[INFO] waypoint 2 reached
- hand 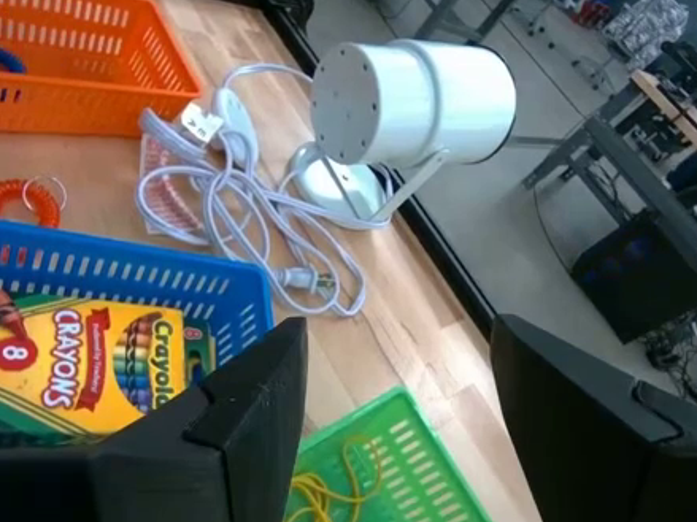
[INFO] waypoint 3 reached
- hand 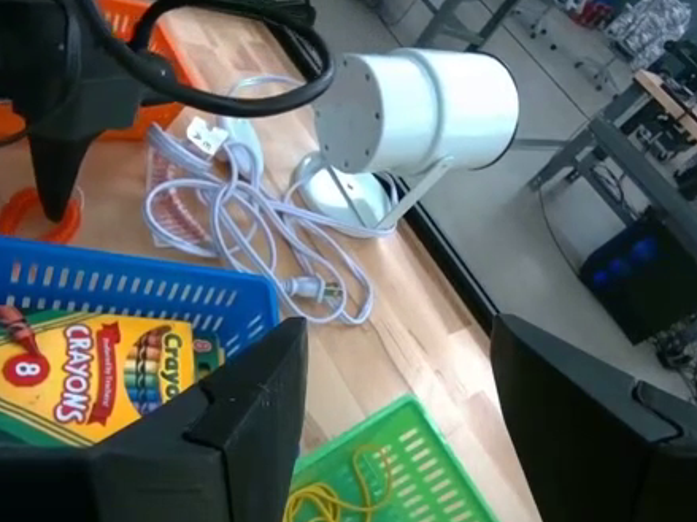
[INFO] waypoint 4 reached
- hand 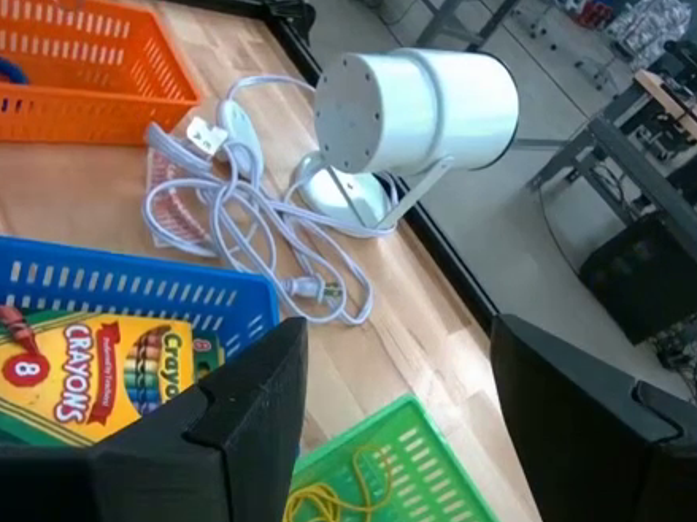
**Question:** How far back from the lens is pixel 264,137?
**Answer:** 50cm

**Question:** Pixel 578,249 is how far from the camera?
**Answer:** 288cm

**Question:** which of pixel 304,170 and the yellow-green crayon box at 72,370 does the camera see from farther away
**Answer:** Pixel 304,170

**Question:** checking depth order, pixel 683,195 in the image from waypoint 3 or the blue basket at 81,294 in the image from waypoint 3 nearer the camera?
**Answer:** The blue basket at 81,294 in the image from waypoint 3

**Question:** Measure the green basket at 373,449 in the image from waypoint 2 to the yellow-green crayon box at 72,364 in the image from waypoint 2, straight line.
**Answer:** 19cm

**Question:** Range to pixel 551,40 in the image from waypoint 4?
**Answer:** 499cm

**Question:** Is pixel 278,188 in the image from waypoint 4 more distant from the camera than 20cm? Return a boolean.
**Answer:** True

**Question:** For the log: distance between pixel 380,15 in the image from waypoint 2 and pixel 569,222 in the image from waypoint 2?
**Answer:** 175cm

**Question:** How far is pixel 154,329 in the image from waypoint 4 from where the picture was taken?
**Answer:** 29cm

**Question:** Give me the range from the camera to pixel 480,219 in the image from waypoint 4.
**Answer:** 251cm

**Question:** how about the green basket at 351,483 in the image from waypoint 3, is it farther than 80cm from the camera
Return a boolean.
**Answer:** False

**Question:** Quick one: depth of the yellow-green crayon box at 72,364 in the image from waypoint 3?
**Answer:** 25cm

